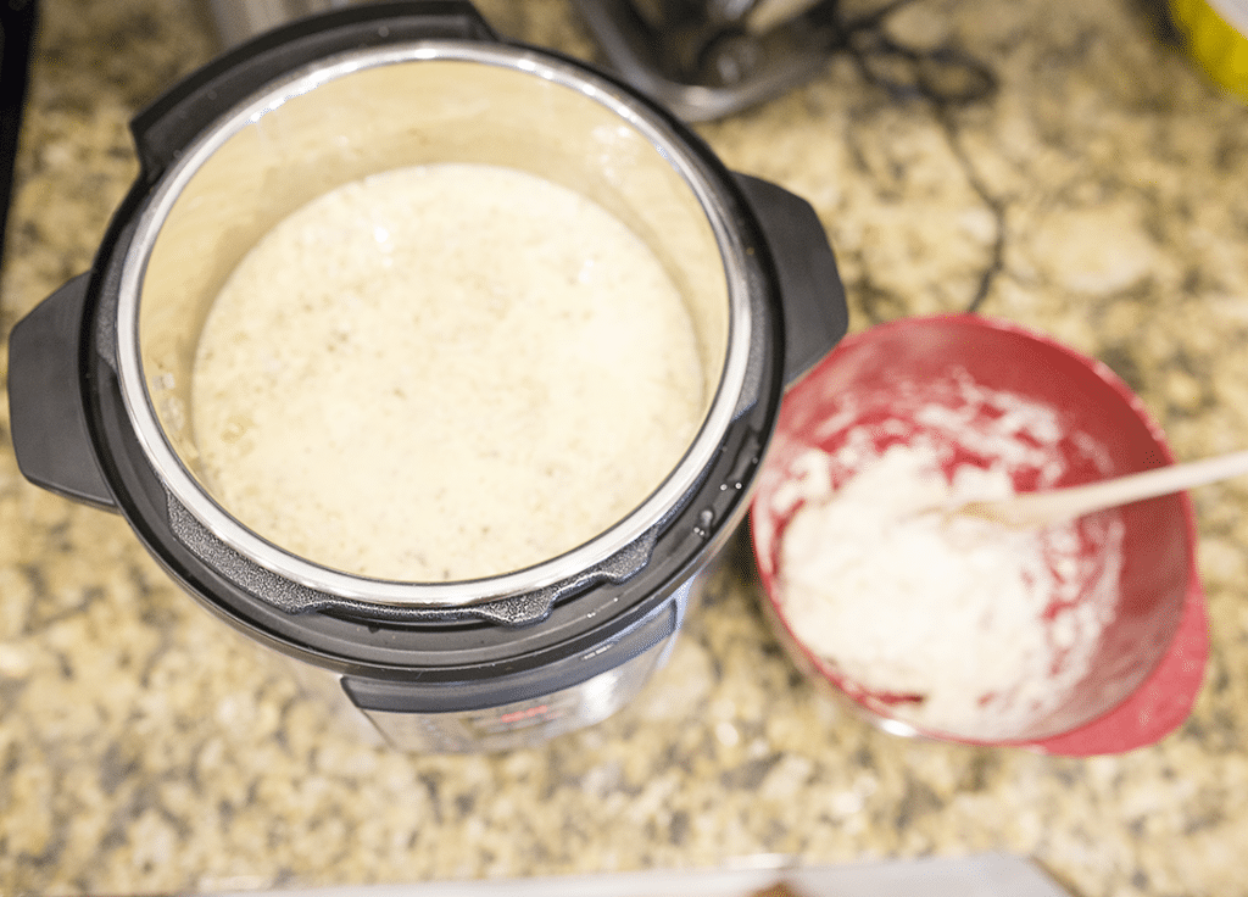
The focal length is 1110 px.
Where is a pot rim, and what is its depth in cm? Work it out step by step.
Pixel: (501, 583)
Endpoints: (121, 378), (745, 299)
Span in pixels = √((745 − 121)² + (378 − 299)²) = 629 px
True span ≈ 22.5 cm
Depth = focal length × true span ÷ span in pixels = 1110 × 22.5 ÷ 629 = 39.7 cm
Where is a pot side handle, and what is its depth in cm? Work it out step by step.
Pixel: (54, 399)
Endpoints: (44, 301), (66, 495)
Span in pixels = √((66 − 44)² + (495 − 301)²) = 195 px
True span ≈ 7.0 cm
Depth = focal length × true span ÷ span in pixels = 1110 × 7.0 ÷ 195 = 39.8 cm
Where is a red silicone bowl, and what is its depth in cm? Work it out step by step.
Pixel: (1151, 542)
Endpoints: (843, 340), (1196, 692)
Span in pixels = √((1196 − 843)² + (692 − 340)²) = 499 px
True span ≈ 24.8 cm
Depth = focal length × true span ÷ span in pixels = 1110 × 24.8 ÷ 499 = 55.2 cm
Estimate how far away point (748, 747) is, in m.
0.543
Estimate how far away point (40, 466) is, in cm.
38.7
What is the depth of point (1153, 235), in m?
0.657
